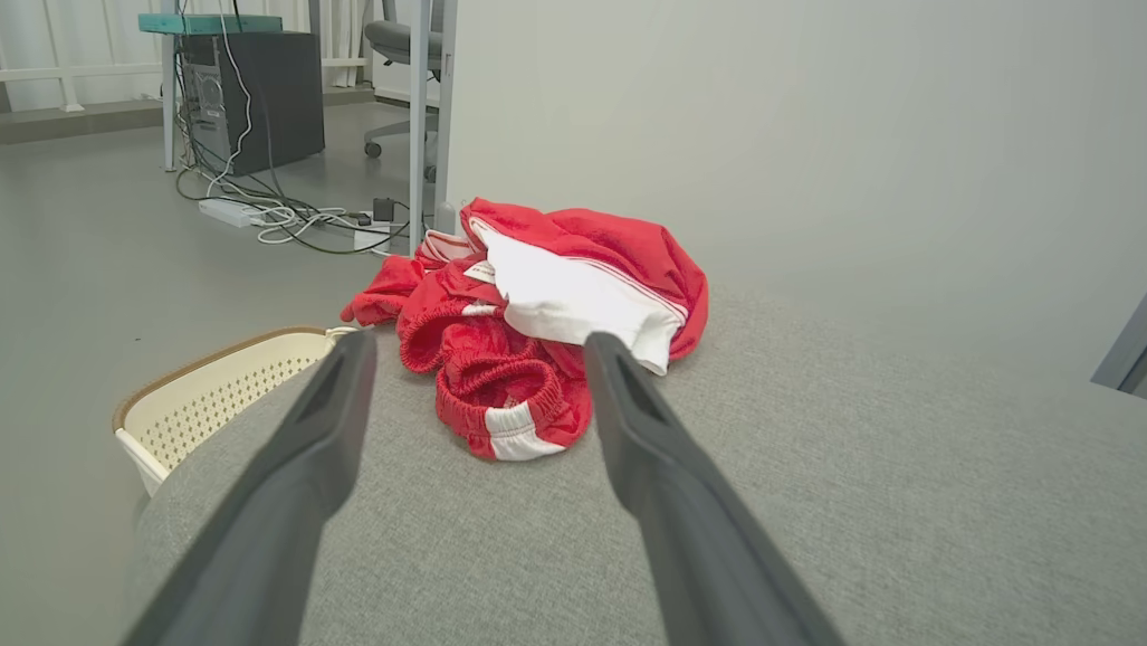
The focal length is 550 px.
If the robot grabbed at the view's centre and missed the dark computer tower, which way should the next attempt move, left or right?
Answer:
left
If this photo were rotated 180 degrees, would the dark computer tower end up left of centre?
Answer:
no
